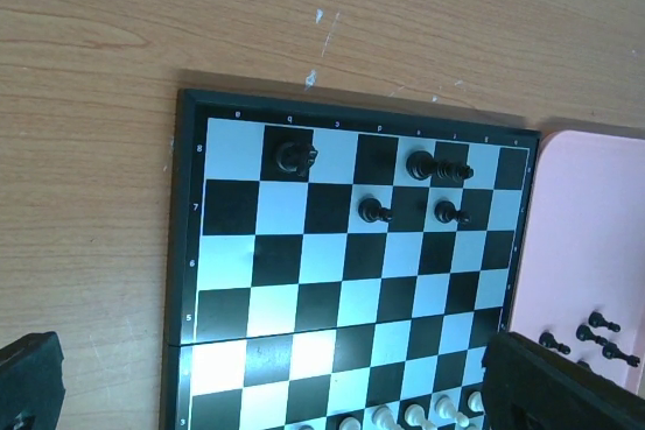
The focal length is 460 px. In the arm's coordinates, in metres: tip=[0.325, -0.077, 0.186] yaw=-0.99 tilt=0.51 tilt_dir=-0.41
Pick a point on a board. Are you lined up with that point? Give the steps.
Board: pixel (314, 316)
Spot straight below the gripper: (139, 213)
Offset right in the image ≈ 0.102 m
Offset up in the image ≈ -0.073 m
Image right, in the arm's axes = (cos(yaw), sin(yaw)) = (cos(-0.99), sin(-0.99)) = (0.549, -0.836)
Image up, in the arm's axes = (-sin(yaw), cos(yaw)) = (0.836, 0.549)
Move = offset right * image right + offset up * image up = 0.102 * (0.549, -0.836) + (-0.073) * (0.836, 0.549) = (-0.005, -0.125) m
Goal = tip + move = (0.325, -0.077) + (-0.005, -0.125) = (0.320, -0.202) m
Distance to move = sqrt((-0.005)^2 + (-0.125)^2) = 0.125 m
Lined up (within 0.02 m)? 0.125 >= 0.02, so no
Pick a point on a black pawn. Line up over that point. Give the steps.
Black pawn: pixel (371, 211)
Spot straight below the gripper: (139, 213)
Offset right in the image ≈ 0.138 m
Offset up in the image ≈ -0.007 m
Image right, in the arm's axes = (cos(yaw), sin(yaw)) = (cos(-0.99), sin(-0.99)) = (0.549, -0.836)
Image up, in the arm's axes = (-sin(yaw), cos(yaw)) = (0.836, 0.549)
Move = offset right * image right + offset up * image up = 0.138 * (0.549, -0.836) + (-0.007) * (0.836, 0.549) = (0.070, -0.119) m
Goal = tip + move = (0.325, -0.077) + (0.070, -0.119) = (0.395, -0.196) m
Distance to move = sqrt(0.070^2 + (-0.119)^2) = 0.138 m
Lined up before moving (within 0.02 m)? 0.138 >= 0.02, so no
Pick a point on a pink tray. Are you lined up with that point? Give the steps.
Pink tray: pixel (583, 265)
Spot straight below the gripper: (139, 213)
Offset right in the image ≈ 0.399 m
Offset up in the image ≈ -0.083 m
Image right, in the arm's axes = (cos(yaw), sin(yaw)) = (cos(-0.99), sin(-0.99)) = (0.549, -0.836)
Image up, in the arm's axes = (-sin(yaw), cos(yaw)) = (0.836, 0.549)
Move = offset right * image right + offset up * image up = 0.399 * (0.549, -0.836) + (-0.083) * (0.836, 0.549) = (0.150, -0.379) m
Goal = tip + move = (0.325, -0.077) + (0.150, -0.379) = (0.475, -0.456) m
Distance to move = sqrt(0.150^2 + (-0.379)^2) = 0.408 m
Lined up (within 0.02 m)? 0.408 >= 0.02, so no
